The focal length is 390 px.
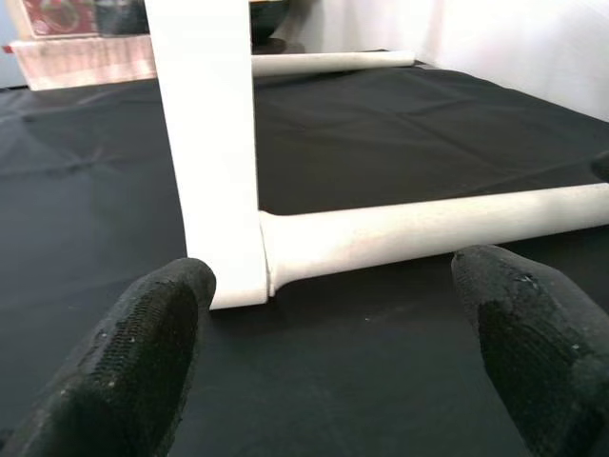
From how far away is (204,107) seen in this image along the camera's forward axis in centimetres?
18.5

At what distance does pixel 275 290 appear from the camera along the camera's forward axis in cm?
26.2

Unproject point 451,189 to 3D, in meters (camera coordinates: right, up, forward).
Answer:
(0.153, 0.039, 0.412)

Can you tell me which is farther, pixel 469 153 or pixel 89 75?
pixel 89 75

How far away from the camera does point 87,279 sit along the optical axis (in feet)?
0.979

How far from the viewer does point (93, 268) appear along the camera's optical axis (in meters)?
0.308

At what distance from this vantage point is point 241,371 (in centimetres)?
23.5

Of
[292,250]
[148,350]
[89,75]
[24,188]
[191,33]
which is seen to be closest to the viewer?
[148,350]

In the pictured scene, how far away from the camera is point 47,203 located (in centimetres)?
39.0

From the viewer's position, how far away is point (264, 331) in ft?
0.842

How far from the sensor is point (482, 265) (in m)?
0.088

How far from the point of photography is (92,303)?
10.96 inches

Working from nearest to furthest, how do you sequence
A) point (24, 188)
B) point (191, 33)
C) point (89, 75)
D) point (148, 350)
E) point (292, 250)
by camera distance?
point (148, 350), point (191, 33), point (292, 250), point (24, 188), point (89, 75)

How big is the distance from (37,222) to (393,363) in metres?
0.341

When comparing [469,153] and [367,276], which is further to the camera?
[469,153]

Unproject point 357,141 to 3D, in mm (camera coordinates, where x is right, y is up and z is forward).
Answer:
(66, 113, 515)

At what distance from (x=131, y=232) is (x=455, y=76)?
723 mm

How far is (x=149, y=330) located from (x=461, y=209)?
26.4 cm

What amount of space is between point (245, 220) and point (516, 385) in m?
0.174

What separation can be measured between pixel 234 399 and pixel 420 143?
0.408 meters

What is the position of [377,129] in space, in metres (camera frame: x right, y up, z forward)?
(0.099, 0.138, 0.551)

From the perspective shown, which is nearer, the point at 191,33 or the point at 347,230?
the point at 191,33

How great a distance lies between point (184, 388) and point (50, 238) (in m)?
0.331
